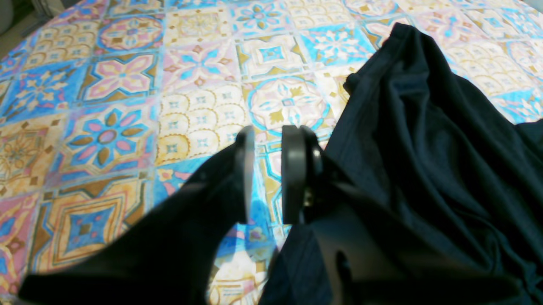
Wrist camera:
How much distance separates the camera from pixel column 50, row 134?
22.1 cm.
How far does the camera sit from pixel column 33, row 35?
31.5 cm.
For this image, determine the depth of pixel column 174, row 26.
32.8 cm.
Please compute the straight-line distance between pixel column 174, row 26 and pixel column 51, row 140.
21.5 cm.
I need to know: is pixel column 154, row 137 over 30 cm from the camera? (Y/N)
N.
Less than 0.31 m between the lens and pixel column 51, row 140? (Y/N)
Y.
